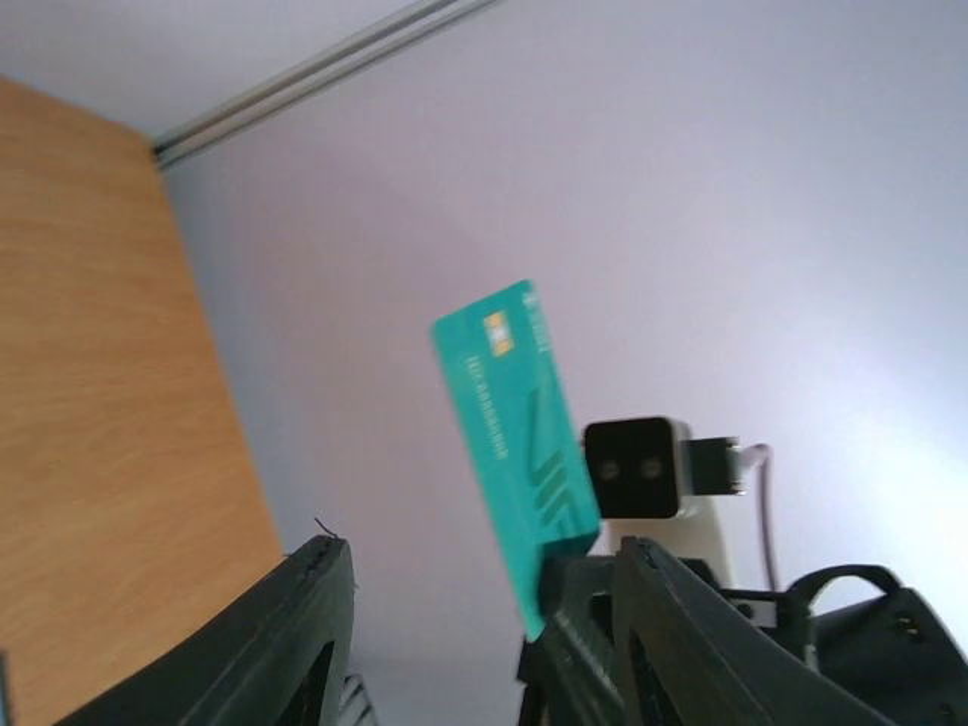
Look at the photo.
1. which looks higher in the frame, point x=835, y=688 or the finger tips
the finger tips
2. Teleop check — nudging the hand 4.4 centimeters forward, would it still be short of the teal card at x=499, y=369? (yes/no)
yes
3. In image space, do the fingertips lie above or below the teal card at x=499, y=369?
below
